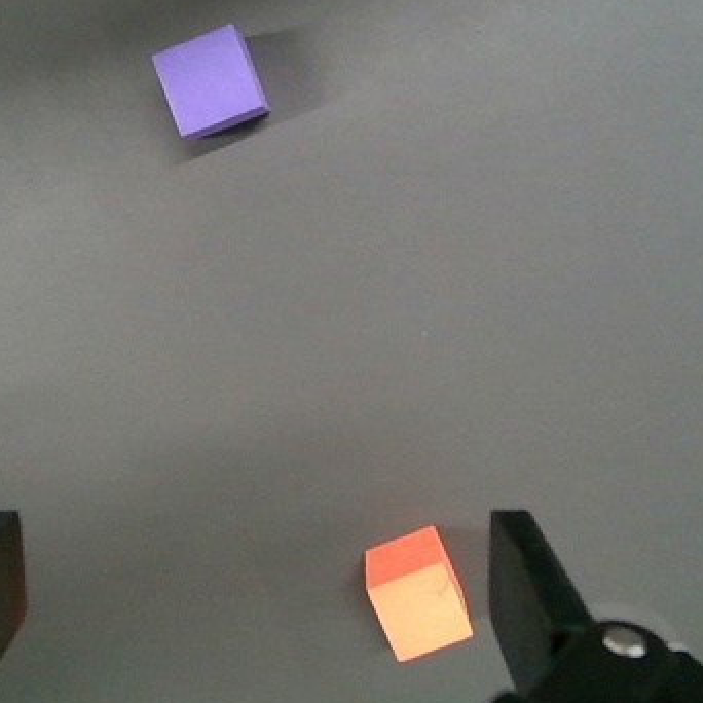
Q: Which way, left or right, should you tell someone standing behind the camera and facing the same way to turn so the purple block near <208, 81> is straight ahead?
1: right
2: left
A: 2
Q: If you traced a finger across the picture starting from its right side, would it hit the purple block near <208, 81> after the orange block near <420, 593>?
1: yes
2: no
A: 1
